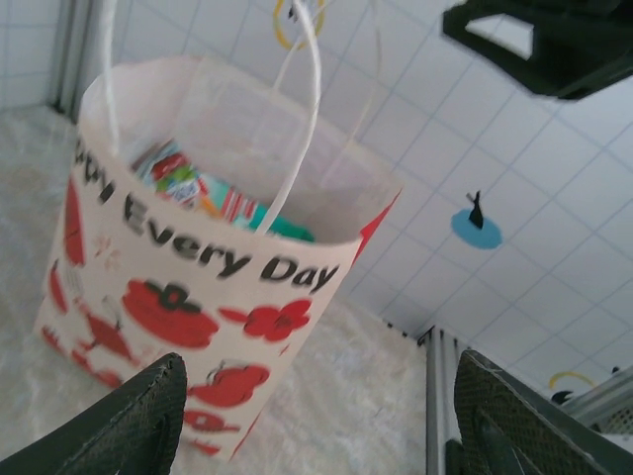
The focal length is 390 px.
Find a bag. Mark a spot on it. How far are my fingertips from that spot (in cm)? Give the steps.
Where the fingertips would meet: pixel (320, 372), depth ≈ 9.6 cm
Bag: pixel (150, 279), depth ≈ 20.1 cm
Forward = object depth - fingertip depth = 20.1 - 9.6 = 10.5 cm
Right of the fingertips ≈ -8.7 cm
Down from the fingertips ≈ -1.2 cm
Straight-line distance = sqrt(forward^2 + right^2 + down^2) = sqrt(10.5^2 + (-8.7)^2 + (-1.2)^2) = 13.7 cm
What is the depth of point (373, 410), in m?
0.47
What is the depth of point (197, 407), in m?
0.28
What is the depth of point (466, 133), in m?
0.52
